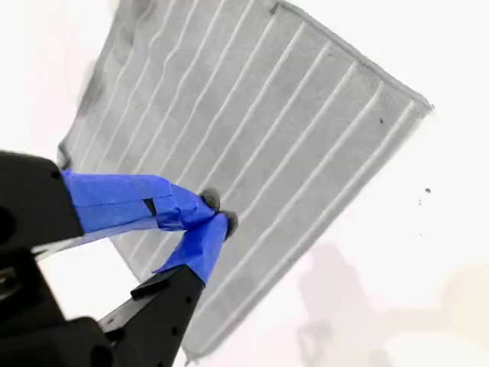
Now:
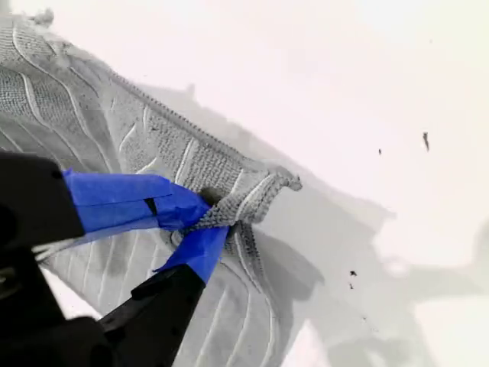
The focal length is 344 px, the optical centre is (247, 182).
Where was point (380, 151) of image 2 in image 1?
out of view
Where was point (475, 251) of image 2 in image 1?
out of view
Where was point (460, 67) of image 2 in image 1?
out of view
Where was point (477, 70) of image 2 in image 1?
out of view
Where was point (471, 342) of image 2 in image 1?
out of view
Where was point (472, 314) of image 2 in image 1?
out of view
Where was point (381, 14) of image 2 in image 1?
out of view
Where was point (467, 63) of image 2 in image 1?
out of view
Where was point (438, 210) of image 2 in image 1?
out of view
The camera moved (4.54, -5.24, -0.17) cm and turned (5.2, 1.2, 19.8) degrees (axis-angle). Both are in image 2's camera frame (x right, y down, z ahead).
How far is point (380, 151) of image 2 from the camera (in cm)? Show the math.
In image 1: out of view, so can't triangulate
Depth ≈ 19.8 cm
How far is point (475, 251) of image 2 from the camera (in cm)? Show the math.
In image 1: out of view, so can't triangulate
Depth ≈ 18.4 cm
